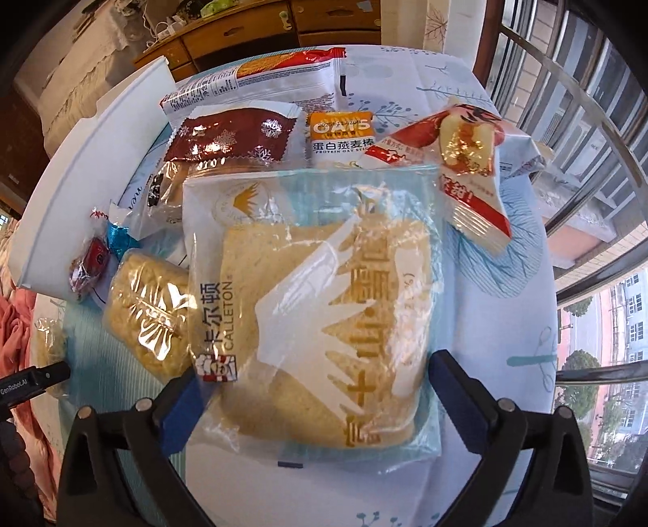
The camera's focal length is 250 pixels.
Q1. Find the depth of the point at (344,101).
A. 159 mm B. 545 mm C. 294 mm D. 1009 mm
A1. A. 159 mm

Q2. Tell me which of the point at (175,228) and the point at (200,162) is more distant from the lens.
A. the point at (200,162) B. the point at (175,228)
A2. B. the point at (175,228)

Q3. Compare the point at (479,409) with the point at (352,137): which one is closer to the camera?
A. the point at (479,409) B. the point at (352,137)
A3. A. the point at (479,409)

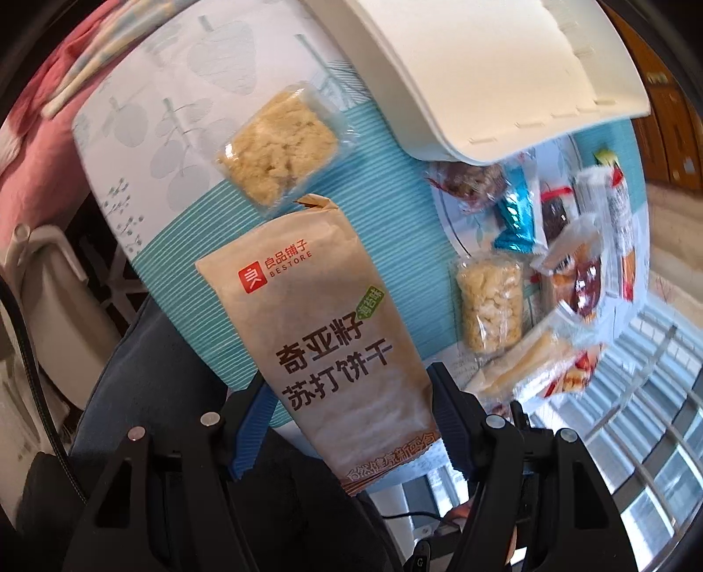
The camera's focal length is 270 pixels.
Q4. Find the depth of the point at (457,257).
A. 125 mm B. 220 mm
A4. B. 220 mm

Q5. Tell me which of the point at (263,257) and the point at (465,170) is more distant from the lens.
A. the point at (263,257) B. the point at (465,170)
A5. B. the point at (465,170)

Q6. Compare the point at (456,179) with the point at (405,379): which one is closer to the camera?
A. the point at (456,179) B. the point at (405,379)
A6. B. the point at (405,379)

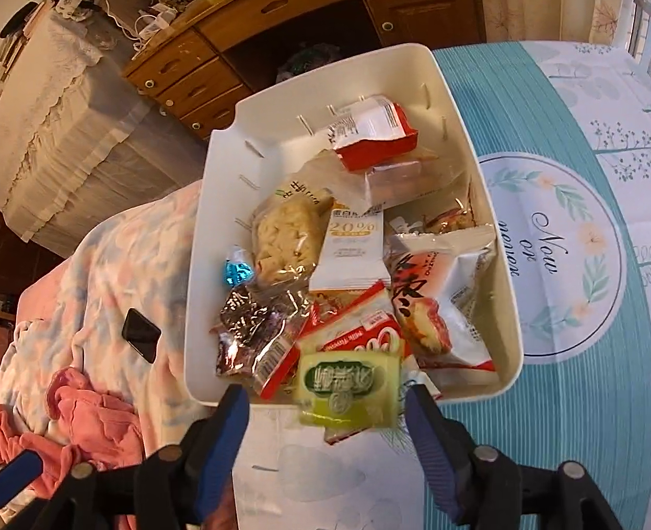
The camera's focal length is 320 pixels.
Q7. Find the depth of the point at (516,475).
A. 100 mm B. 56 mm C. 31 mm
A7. B. 56 mm

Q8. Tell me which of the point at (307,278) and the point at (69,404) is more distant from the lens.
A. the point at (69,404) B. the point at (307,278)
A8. A. the point at (69,404)

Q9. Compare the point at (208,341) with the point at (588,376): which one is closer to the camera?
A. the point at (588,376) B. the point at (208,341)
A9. A. the point at (588,376)

